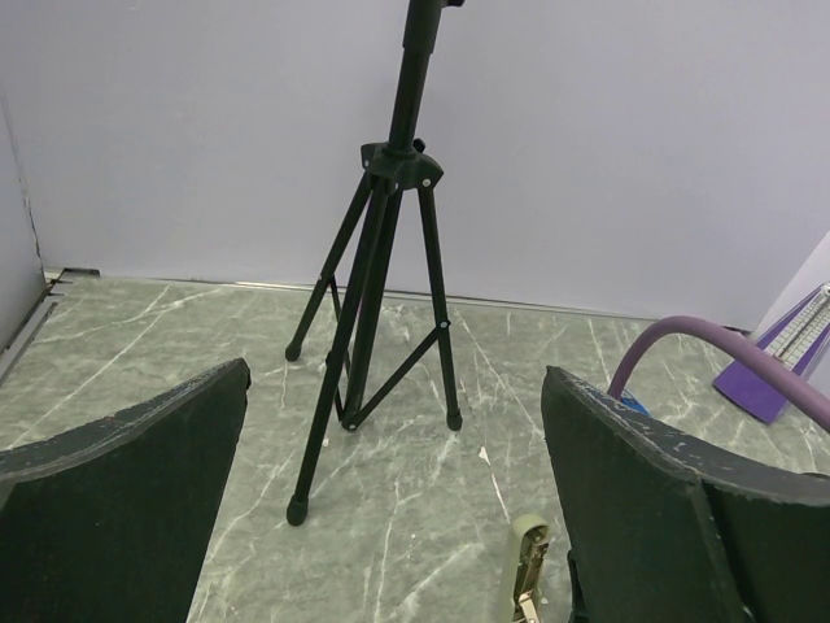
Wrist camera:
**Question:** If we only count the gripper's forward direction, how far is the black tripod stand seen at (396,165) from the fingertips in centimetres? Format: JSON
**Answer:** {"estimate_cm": 24.4}

